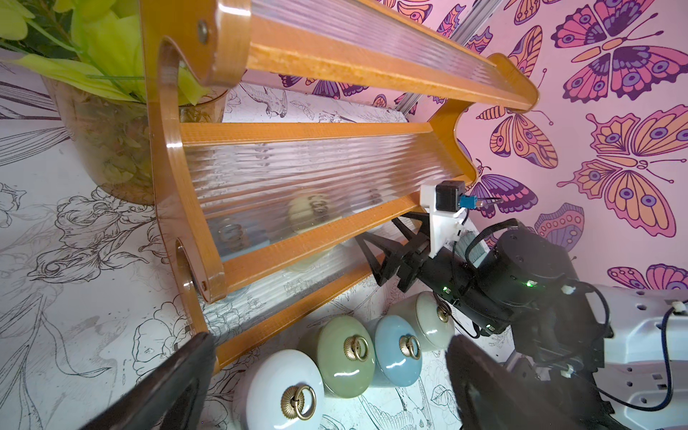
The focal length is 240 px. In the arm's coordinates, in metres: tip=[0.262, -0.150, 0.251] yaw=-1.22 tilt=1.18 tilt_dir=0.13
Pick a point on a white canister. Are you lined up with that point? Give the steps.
White canister: at (278, 391)
Spot straight below the gripper: (229, 386)
Error right in the picture ≈ 0.031 m
Error up in the picture ≈ -0.006 m
Picture right, in the arm's axes = (cos(yaw), sin(yaw)) = (cos(-1.22), sin(-1.22)) = (0.344, -0.939)
Picture up, in the arm's axes = (-sin(yaw), cos(yaw)) = (0.939, 0.344)
Move = error right × picture right + error up × picture up = 0.031 × (0.344, -0.939) + (-0.006) × (0.939, 0.344) = (0.005, -0.031) m
New position = tip + move = (0.262, -0.150) + (0.005, -0.031) = (0.267, -0.181) m
Length of the move = √(0.005² + (-0.031)²) = 0.031 m
Lined up (within 0.02 m)? 0.031 ≥ 0.02, so no
